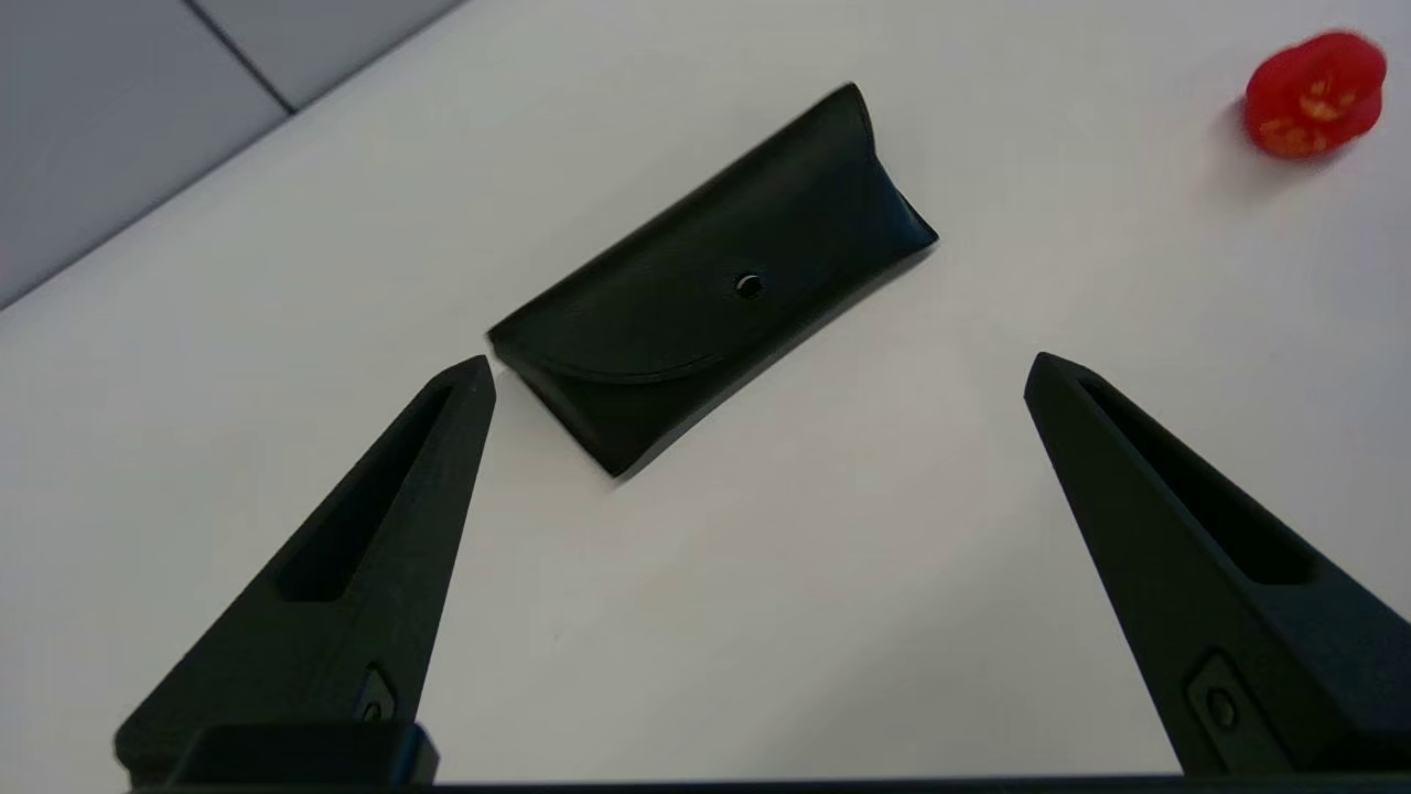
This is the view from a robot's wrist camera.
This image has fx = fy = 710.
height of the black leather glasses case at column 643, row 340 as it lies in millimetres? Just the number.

41

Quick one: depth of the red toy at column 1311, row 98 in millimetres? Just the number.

272

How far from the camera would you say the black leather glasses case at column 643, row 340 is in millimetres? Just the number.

262

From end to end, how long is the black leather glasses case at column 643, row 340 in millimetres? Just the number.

159

